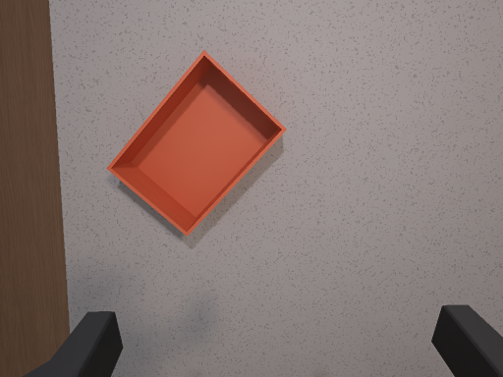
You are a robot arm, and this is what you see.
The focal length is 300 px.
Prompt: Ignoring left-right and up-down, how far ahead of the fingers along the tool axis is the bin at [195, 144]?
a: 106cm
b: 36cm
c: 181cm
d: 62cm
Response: b: 36cm

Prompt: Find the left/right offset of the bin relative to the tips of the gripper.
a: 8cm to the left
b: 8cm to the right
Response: a: 8cm to the left

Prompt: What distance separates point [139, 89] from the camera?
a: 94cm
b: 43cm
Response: b: 43cm

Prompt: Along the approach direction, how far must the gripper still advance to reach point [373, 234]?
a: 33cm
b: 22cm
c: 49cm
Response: a: 33cm

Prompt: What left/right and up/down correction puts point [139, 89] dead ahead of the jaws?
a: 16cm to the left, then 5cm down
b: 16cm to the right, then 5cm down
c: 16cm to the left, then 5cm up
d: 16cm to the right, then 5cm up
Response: c: 16cm to the left, then 5cm up

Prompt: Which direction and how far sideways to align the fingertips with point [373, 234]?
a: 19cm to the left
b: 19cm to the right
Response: b: 19cm to the right

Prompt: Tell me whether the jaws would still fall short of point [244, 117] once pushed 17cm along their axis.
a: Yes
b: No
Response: a: Yes

